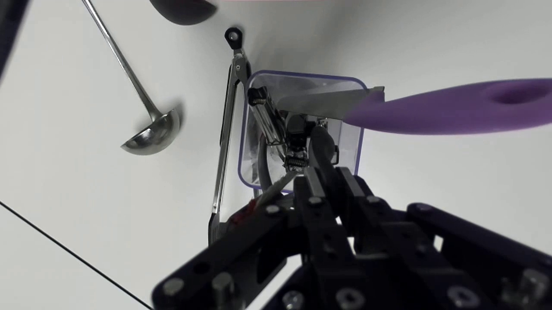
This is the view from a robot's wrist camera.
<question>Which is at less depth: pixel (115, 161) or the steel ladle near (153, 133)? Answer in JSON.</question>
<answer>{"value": "steel ladle near (153, 133)"}</answer>
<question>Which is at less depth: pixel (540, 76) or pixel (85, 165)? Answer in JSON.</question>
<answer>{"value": "pixel (540, 76)"}</answer>
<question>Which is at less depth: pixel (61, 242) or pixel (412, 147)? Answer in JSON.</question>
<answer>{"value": "pixel (412, 147)"}</answer>
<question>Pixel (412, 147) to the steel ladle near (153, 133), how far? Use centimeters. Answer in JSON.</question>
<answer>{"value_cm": 34.8}</answer>
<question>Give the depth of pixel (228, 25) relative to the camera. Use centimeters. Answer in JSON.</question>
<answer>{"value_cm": 42.3}</answer>
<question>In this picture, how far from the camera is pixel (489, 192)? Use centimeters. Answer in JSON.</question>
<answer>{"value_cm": 39.6}</answer>
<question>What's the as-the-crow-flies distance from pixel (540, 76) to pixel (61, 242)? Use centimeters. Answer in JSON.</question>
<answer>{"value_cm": 75.2}</answer>
